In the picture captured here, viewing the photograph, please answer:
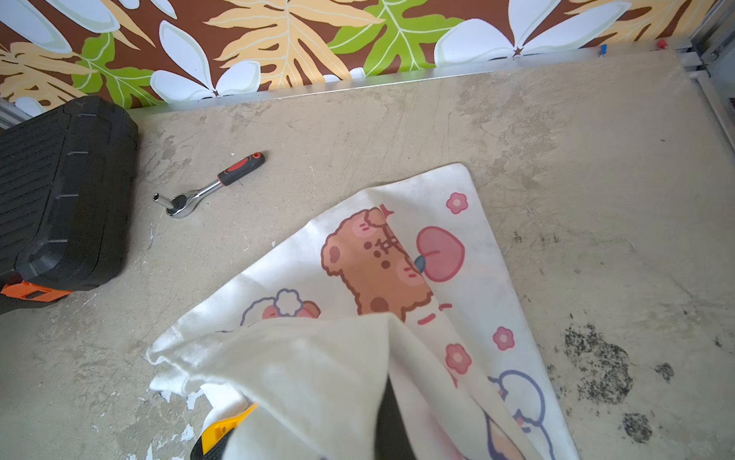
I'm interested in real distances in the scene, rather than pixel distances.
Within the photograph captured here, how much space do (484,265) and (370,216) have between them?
0.428ft

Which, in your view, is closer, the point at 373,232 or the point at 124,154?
the point at 373,232

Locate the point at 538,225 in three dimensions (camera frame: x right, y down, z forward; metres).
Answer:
(0.179, -0.005, 0.272)

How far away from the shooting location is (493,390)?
0.23 meters

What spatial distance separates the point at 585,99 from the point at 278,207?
1.306 ft

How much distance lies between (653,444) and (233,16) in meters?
0.61

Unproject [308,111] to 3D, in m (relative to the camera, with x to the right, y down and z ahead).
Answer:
(-0.089, -0.167, 0.392)

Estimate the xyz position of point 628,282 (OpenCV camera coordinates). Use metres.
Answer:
(0.240, 0.045, 0.240)

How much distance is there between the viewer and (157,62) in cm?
42.6

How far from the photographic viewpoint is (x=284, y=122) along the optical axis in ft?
1.29

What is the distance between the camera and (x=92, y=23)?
0.38m

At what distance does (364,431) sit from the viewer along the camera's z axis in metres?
0.07

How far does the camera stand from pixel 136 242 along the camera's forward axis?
36.5 cm

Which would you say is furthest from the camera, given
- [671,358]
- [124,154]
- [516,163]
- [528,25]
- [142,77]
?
[142,77]

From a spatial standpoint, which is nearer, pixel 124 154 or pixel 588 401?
pixel 588 401

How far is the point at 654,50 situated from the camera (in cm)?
33.5

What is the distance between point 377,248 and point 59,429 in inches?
16.05

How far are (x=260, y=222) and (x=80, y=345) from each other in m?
0.27

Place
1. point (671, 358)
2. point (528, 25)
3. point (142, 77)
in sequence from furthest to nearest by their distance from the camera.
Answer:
point (142, 77)
point (528, 25)
point (671, 358)

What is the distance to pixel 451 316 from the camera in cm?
25.7

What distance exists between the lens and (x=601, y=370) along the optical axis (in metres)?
0.22

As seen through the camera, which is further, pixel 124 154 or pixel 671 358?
pixel 124 154

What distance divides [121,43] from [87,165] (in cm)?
20.0
